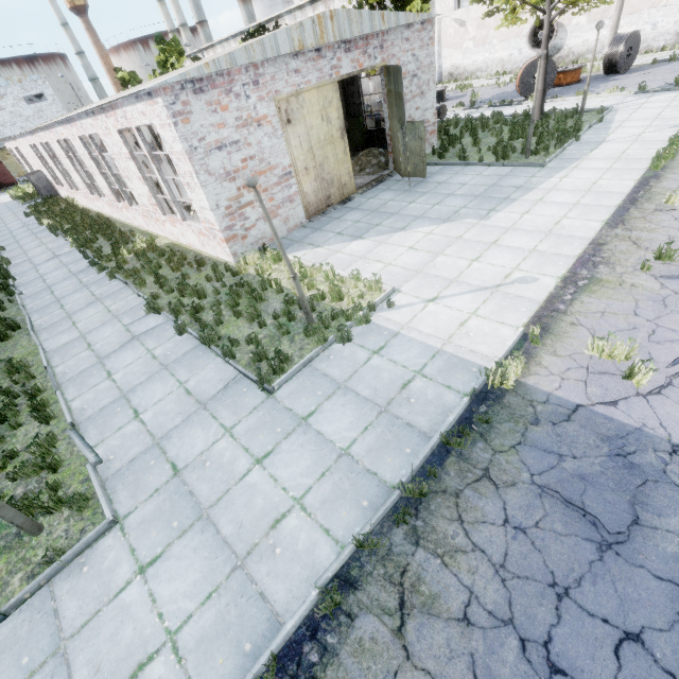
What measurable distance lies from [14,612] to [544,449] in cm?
749

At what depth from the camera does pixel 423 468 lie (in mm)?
4863

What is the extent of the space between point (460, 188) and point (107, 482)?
13.6 m

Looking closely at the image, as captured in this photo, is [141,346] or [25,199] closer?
[141,346]

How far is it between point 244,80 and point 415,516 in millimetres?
11900

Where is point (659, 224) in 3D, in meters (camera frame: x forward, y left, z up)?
(8.23, -7.75, 2.79)

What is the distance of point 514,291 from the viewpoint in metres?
7.45

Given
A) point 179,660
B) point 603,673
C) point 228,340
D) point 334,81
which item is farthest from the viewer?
point 334,81

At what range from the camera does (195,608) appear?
13.6ft

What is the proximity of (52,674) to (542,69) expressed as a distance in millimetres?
24016

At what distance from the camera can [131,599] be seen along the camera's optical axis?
4352 mm

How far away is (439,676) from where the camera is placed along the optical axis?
3.28 meters

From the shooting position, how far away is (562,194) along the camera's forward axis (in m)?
10.5

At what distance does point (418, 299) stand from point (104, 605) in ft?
24.4

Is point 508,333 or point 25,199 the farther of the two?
point 25,199

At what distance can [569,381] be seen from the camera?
5.45m

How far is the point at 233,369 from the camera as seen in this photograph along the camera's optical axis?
7.27 metres

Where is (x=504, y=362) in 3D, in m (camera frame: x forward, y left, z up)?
(5.67, -2.75, -0.38)

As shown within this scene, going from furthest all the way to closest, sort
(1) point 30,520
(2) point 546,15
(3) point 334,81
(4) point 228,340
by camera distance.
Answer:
(2) point 546,15, (3) point 334,81, (4) point 228,340, (1) point 30,520

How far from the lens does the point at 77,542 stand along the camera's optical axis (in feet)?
16.7

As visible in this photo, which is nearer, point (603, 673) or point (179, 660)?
point (603, 673)

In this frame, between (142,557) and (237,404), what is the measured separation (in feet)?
8.77

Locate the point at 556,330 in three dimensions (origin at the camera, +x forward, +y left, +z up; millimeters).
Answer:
(6328, -4044, 168)
